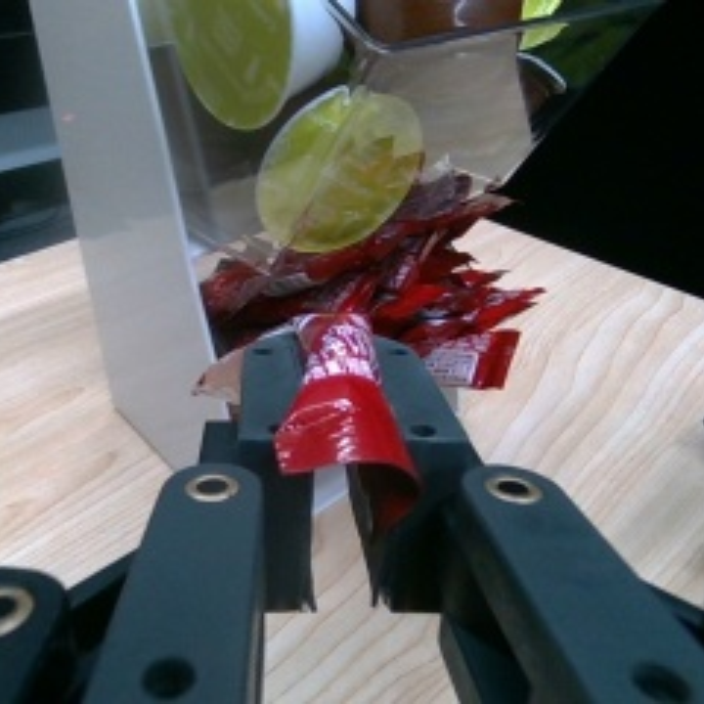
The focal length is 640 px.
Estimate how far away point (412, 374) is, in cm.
9.7
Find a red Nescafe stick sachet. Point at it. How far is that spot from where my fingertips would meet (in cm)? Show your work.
Where the fingertips would meet: pixel (315, 394), depth ≈ 11.4 cm
Red Nescafe stick sachet: pixel (341, 429), depth ≈ 8.0 cm
Ahead = object depth - fingertip depth = 8.0 - 11.4 = -3.4 cm
Right of the fingertips ≈ 0.0 cm
Down from the fingertips ≈ 0.2 cm
Distance = √(ahead² + right² + down²) = √((-3.4)² + 0.0² + 0.2²) = 3.4 cm
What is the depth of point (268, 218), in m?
0.19
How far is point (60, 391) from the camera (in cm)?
35.7
